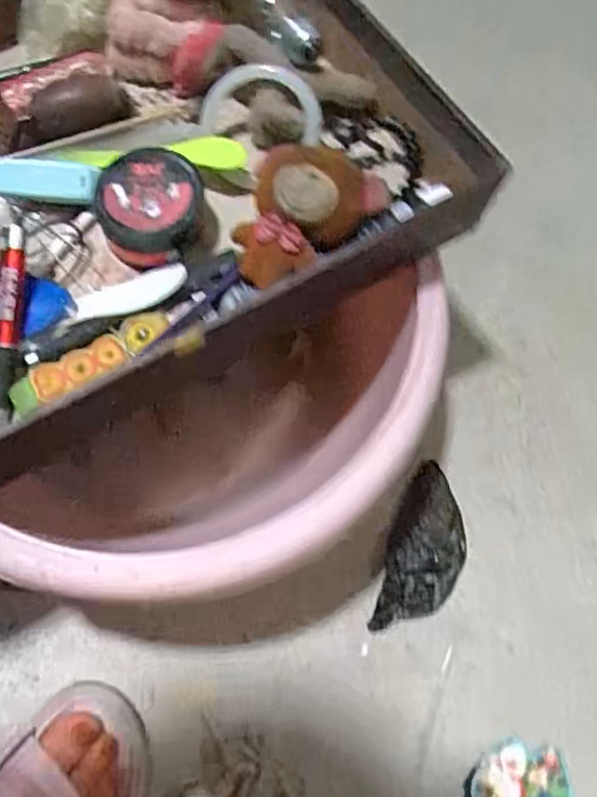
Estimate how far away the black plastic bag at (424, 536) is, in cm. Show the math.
Endpoints: (431, 460), (395, 624)
Physical size ≈ 12.2 cm
Size in the image = sqrt((431 - 395)^2 + (624 - 460)^2) = 168 px
Focal length ≈ 670 px
Distance = focal length * physical size / size in the image = 670 * 12.2 / 168 = 48.7 cm
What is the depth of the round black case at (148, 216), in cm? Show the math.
Endpoints: (146, 147), (146, 269)
Physical size ≈ 7.6 cm
Size in the image = 269 - 147 = 122 px
Distance = focal length * physical size / size in the image = 670 * 7.6 / 122 = 41.7 cm
